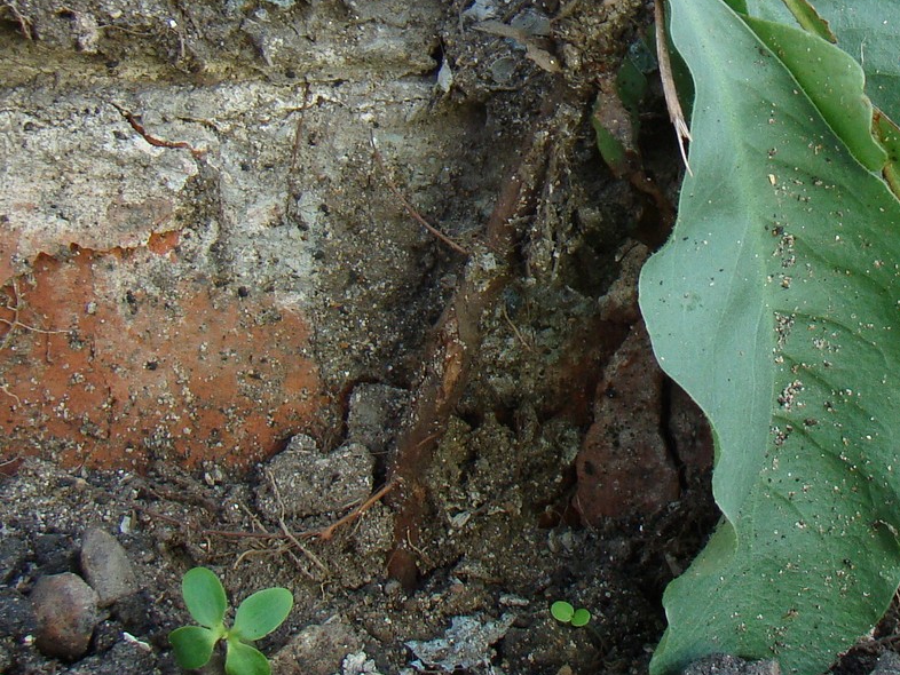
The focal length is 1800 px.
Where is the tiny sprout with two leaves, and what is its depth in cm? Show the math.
Location: (235, 635)
Edges: (184, 603), (269, 662)
Span in pixels = √((269 − 184)² + (662 − 603)²) = 103 px
Real span ≈ 2.1 cm
Distance = focal length × real span / span in pixels = 1800 × 2.1 / 103 = 36.7 cm
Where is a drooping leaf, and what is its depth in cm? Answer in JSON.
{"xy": [791, 354], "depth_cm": 37.5}
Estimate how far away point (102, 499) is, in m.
0.40
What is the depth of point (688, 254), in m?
0.37
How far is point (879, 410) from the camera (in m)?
0.38
